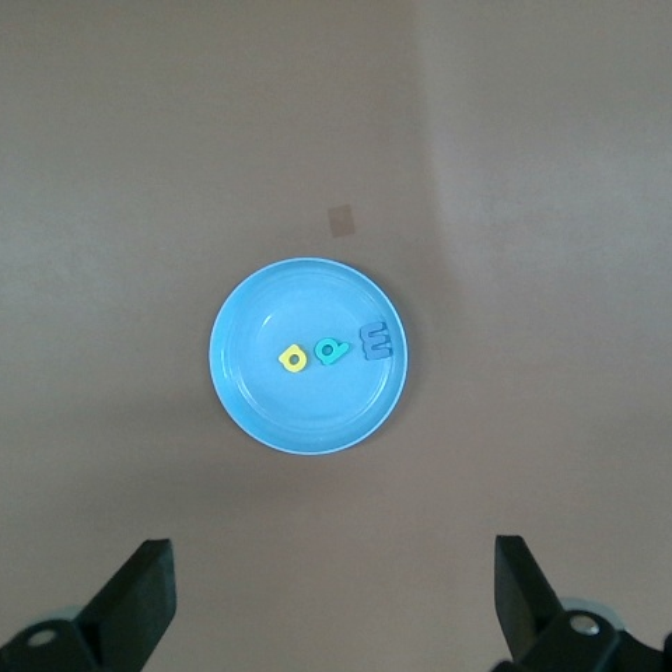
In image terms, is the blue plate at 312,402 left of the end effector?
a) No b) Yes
b)

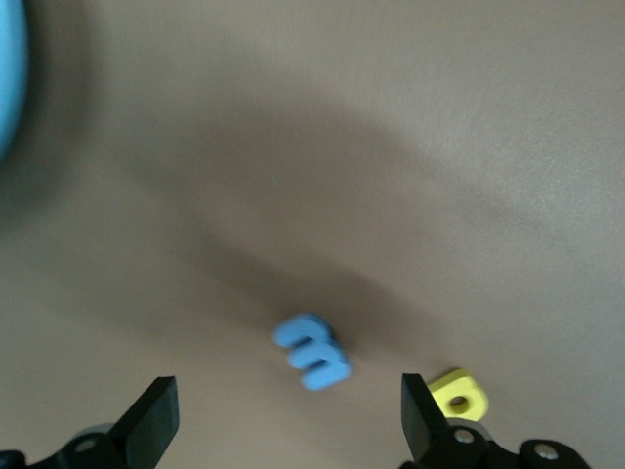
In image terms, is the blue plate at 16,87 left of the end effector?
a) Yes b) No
a)

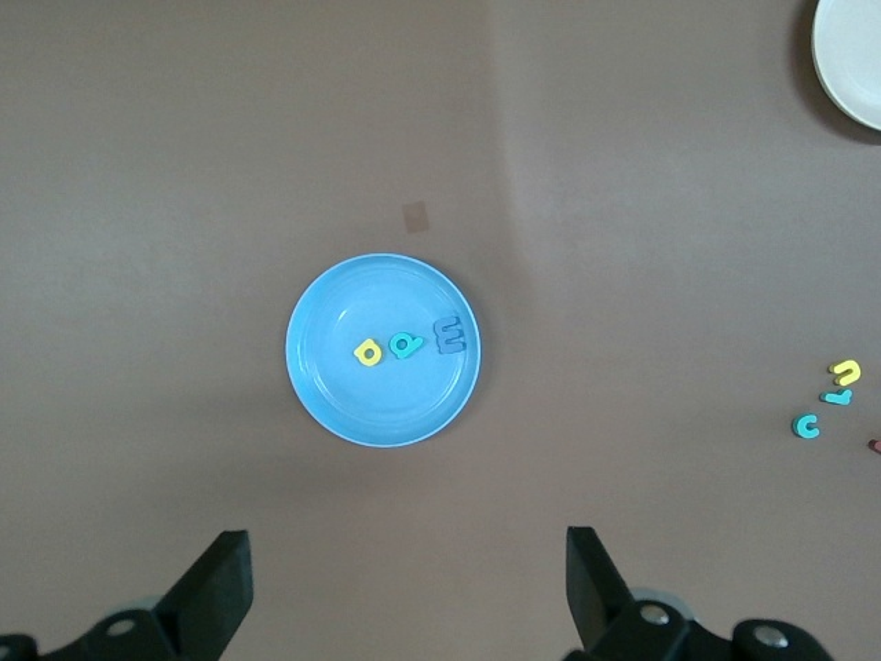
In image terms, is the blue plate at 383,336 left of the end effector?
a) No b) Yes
b)

